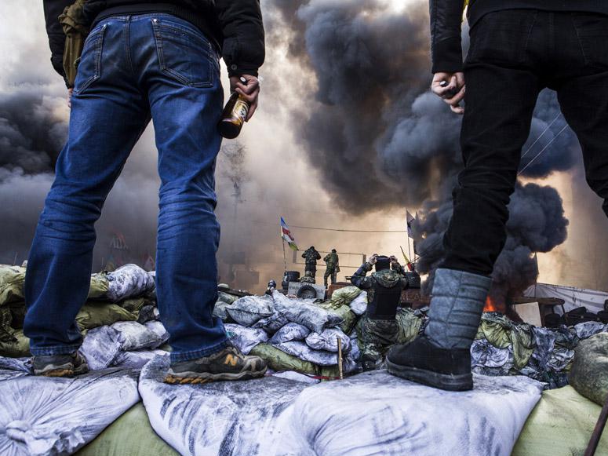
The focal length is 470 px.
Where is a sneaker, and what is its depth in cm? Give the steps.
Pixel: (216, 368)
Opposite edges: (165, 375), (265, 363)
Size in pixels = √((265 − 165)² + (375 − 363)²) = 101 px
True size ≈ 27.1 cm
Depth = focal length × true size ÷ size in pixels = 470 × 27.1 ÷ 101 = 126.1 cm
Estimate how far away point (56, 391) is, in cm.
115.8
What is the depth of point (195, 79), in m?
1.404
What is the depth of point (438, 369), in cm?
112.0
